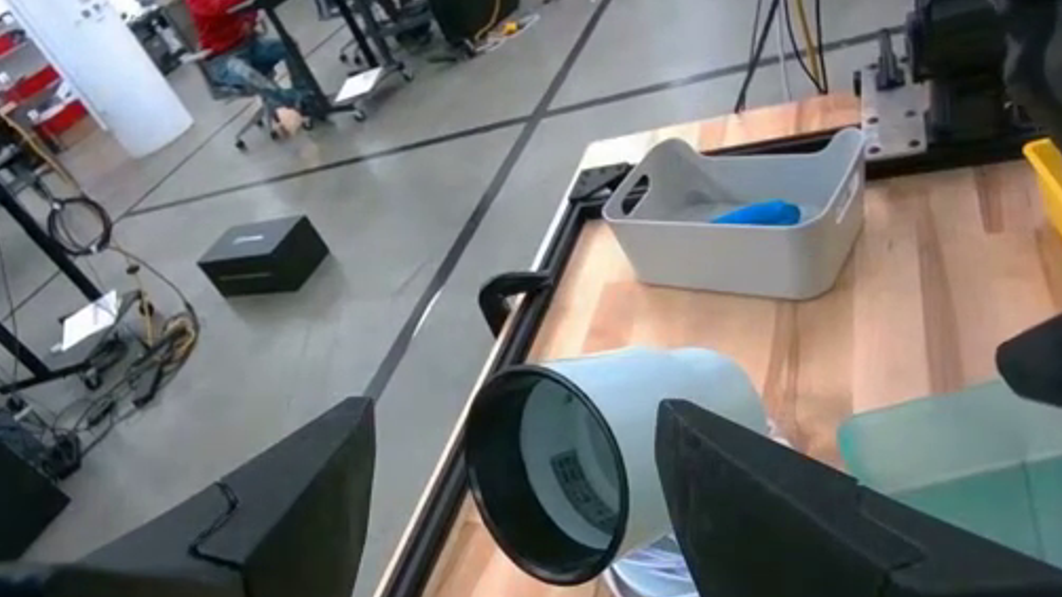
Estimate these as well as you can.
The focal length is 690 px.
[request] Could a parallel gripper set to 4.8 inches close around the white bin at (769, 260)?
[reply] No
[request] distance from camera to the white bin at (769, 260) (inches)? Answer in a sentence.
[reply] I'd say 21.1 inches.
